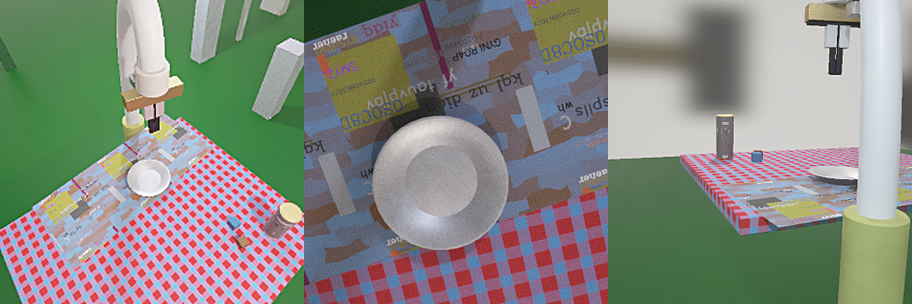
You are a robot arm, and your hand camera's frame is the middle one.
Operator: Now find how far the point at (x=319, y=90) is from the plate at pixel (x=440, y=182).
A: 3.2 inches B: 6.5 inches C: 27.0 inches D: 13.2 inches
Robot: B: 6.5 inches
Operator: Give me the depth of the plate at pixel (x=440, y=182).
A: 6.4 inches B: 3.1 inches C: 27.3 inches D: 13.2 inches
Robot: D: 13.2 inches
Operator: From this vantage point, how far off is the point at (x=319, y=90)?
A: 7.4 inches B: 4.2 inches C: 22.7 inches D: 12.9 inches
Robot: D: 12.9 inches
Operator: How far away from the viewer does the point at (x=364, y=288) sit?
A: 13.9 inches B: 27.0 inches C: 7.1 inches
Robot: A: 13.9 inches
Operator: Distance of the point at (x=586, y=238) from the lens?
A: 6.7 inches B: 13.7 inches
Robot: B: 13.7 inches
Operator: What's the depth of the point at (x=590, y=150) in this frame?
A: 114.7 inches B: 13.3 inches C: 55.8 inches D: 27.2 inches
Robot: B: 13.3 inches
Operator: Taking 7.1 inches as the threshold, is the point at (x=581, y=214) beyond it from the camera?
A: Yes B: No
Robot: A: Yes
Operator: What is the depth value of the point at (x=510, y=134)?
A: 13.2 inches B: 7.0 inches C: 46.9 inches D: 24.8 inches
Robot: A: 13.2 inches
